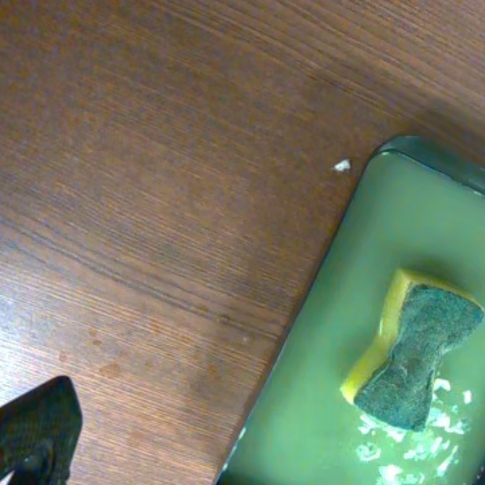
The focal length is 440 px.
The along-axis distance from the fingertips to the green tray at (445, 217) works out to 19 cm.
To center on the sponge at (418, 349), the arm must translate right.
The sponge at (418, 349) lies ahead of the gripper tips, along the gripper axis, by 14 cm.
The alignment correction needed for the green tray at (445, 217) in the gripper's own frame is 9 cm right and 4 cm down.
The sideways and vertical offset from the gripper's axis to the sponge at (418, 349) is 7 cm right and 10 cm down.
